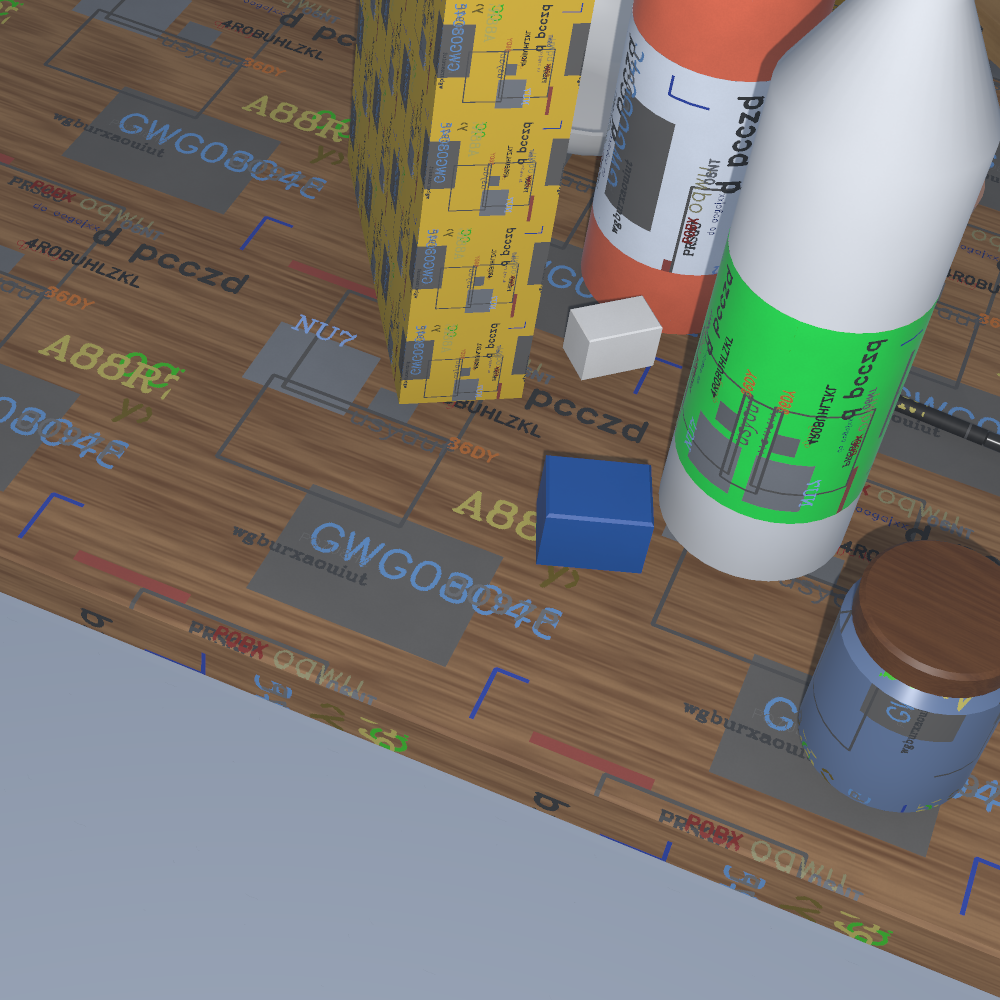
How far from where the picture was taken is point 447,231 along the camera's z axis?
837mm

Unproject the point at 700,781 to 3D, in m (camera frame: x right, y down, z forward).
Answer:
(0.082, 0.115, 0.795)

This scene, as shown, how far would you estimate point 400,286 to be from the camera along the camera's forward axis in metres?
0.889

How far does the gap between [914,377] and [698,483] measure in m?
0.180

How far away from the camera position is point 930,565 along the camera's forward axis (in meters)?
0.760

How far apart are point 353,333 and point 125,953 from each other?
80.2 cm

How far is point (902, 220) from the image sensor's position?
0.712 m

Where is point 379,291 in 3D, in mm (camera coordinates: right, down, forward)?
(-59, -102, 950)

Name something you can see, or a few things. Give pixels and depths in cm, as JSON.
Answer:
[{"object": "block", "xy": [612, 337], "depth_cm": 92.4}]

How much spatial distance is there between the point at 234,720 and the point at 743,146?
0.980 m

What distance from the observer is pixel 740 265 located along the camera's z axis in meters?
0.767

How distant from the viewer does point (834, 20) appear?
70.3 centimetres

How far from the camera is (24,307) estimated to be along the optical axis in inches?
36.51

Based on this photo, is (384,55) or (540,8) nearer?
(540,8)

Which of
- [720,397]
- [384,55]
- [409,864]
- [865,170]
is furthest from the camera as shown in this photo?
[409,864]

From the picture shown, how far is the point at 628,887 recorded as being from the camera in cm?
166.3

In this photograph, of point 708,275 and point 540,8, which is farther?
point 708,275

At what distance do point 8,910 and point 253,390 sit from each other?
824mm
